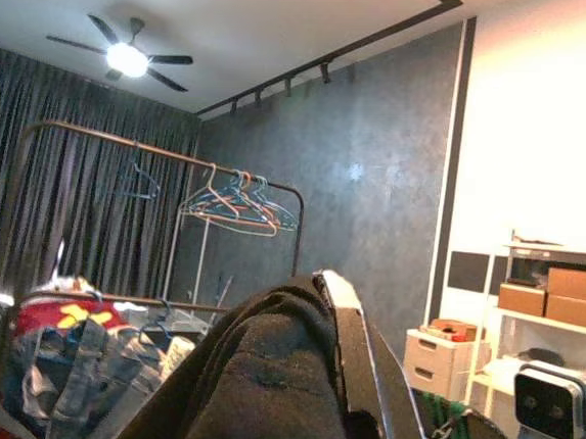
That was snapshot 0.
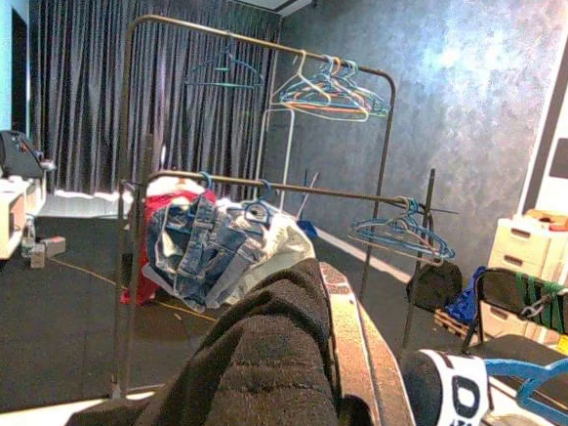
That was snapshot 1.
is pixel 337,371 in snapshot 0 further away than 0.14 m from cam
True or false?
False.
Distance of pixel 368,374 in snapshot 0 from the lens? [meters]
0.079
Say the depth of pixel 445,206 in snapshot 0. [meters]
2.298
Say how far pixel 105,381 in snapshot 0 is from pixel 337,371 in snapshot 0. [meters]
0.976
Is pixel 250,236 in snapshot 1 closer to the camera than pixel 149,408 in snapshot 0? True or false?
False.
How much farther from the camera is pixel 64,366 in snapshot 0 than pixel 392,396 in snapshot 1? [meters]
0.845
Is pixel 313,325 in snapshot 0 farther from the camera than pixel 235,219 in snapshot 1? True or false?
False.
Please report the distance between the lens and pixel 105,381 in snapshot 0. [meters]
0.897
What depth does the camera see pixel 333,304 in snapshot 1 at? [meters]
0.092
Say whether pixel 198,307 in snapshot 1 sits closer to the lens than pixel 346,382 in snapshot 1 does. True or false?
False.
